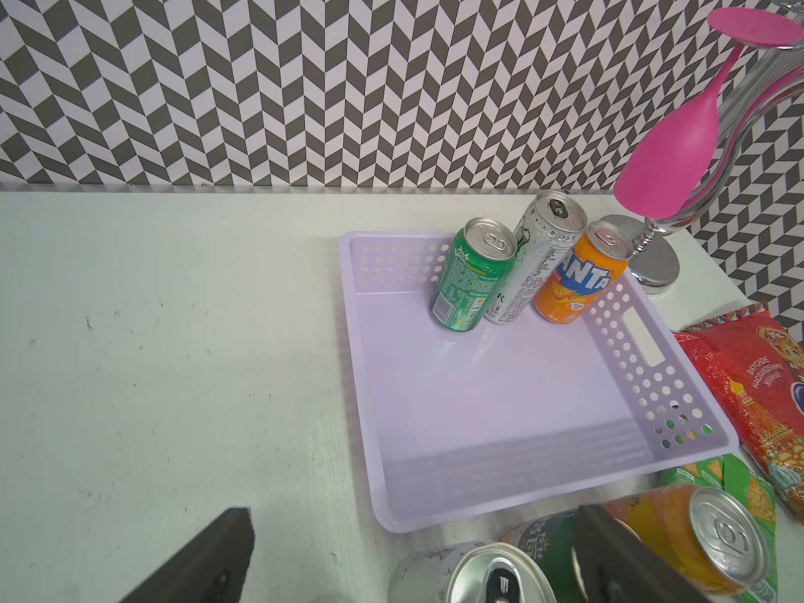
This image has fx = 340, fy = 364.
tool tip to the tall silver can (centimetres): 9.8
tool tip to the lilac basket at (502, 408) (centimetres): 29.8
